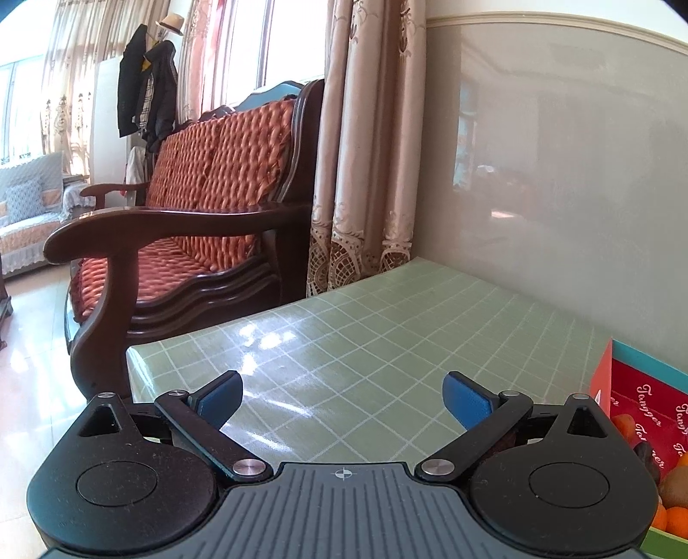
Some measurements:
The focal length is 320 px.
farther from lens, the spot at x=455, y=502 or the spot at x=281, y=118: spot at x=281, y=118
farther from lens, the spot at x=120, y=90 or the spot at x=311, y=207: spot at x=120, y=90
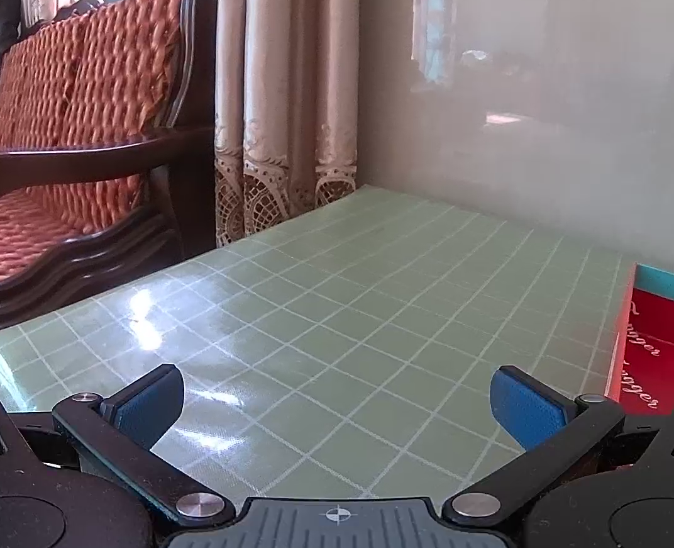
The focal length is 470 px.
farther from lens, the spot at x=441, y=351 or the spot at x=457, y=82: spot at x=457, y=82
